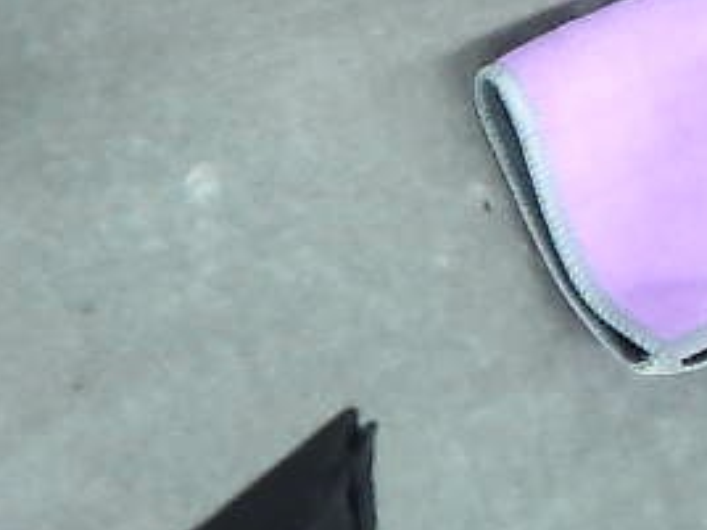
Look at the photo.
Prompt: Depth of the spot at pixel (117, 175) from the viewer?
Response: Approx. 33.8 cm

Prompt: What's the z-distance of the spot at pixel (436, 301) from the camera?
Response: Approx. 34.8 cm

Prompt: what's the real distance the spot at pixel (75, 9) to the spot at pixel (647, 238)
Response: Approx. 17.1 cm

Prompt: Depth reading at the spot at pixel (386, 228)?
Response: Approx. 34.7 cm

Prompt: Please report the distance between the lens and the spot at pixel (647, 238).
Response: Approx. 34.0 cm

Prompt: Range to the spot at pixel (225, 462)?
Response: Approx. 33.8 cm

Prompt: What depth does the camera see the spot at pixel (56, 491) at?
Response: Approx. 33.2 cm

